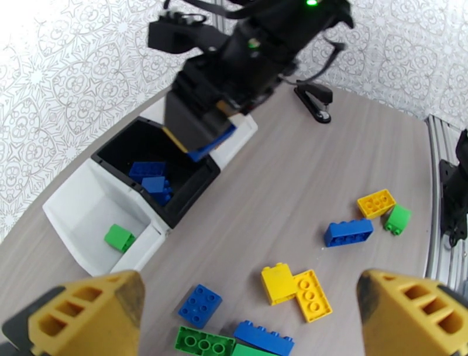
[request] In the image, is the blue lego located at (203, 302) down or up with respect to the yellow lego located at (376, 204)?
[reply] Down
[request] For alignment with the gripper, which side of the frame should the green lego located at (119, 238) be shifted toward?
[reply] Right
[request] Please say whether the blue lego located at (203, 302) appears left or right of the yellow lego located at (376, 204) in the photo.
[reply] Left
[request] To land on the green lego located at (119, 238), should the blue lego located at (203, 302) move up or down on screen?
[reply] Up
